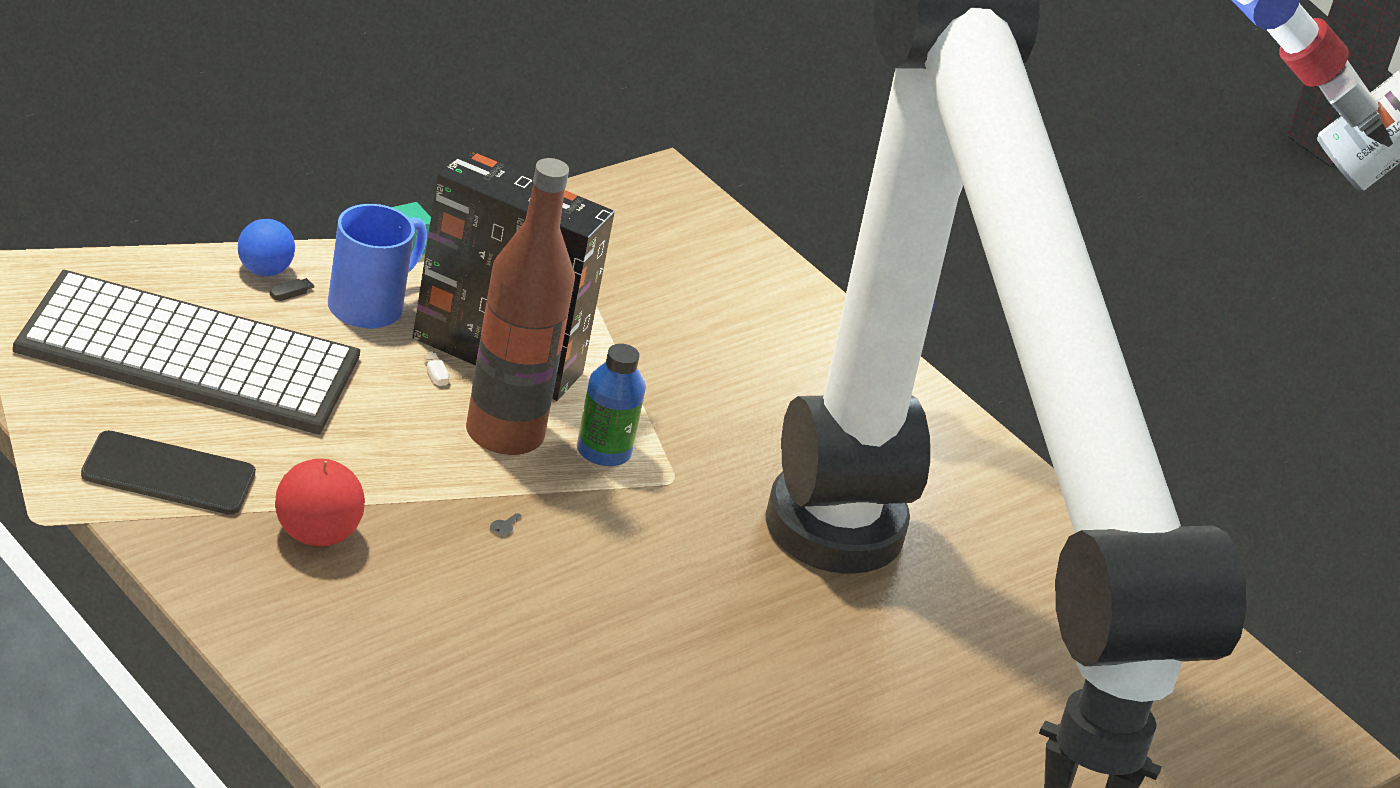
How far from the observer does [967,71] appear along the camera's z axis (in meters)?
2.614

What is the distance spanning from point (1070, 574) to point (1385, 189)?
10.516ft

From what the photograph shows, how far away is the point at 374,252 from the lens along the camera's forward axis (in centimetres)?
306.6

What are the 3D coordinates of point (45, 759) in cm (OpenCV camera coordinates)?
(-52.7, 29.4, 256.9)

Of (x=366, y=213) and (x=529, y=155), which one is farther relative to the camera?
(x=529, y=155)

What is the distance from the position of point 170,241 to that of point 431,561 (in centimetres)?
195.0

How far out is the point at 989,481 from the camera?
3.104 metres

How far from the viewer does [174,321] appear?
3.047m

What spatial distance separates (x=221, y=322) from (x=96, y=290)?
12.5cm

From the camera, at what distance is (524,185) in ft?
9.891

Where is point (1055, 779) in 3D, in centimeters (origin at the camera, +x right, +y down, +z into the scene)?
(27.5, 29.9, 247.1)

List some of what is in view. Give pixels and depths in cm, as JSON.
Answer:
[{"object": "phone", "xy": [168, 472], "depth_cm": 288.3}, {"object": "ball", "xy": [266, 247], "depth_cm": 312.0}]

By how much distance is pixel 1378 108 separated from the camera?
3.192 meters

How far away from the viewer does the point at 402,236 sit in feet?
10.255

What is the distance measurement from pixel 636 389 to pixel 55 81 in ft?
7.444

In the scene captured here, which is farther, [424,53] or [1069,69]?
[1069,69]

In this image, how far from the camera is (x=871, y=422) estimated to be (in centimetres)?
288.1

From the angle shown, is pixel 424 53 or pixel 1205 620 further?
pixel 424 53
